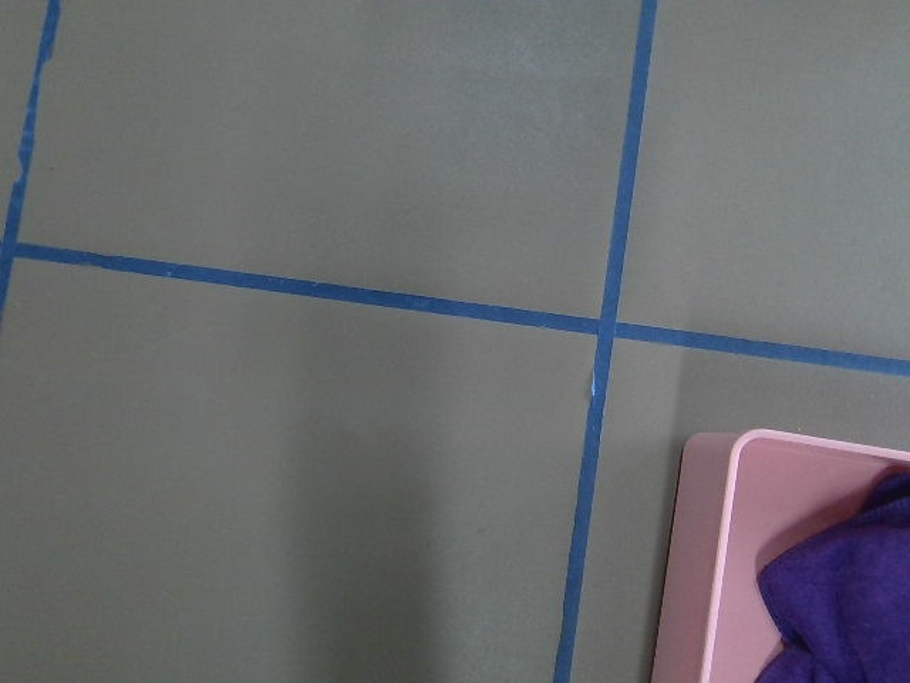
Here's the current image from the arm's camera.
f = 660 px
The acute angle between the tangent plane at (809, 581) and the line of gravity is 68°.
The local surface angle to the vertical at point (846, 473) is 89°.
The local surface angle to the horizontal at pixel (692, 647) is 86°.
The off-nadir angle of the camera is 4°.
